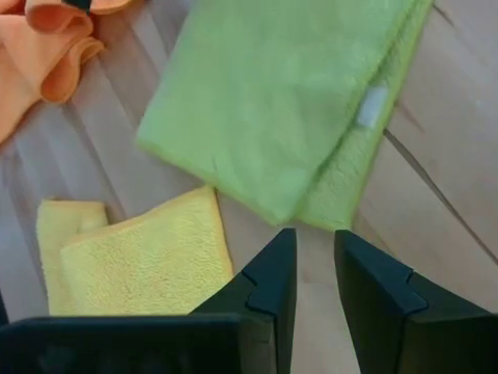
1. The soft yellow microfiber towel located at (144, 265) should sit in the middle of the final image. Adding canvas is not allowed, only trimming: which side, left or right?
right
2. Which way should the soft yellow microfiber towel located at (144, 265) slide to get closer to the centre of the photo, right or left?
right
